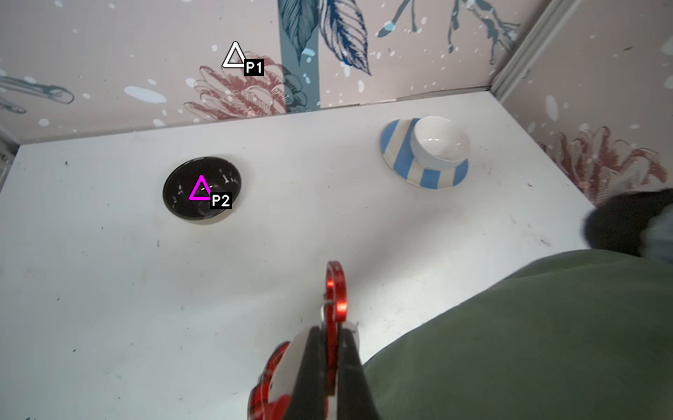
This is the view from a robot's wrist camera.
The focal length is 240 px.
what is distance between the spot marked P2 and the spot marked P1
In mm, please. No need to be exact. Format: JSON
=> {"result_mm": 271}
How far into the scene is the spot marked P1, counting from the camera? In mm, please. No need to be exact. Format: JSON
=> {"result_mm": 480}
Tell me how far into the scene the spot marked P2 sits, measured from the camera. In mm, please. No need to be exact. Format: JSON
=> {"result_mm": 405}
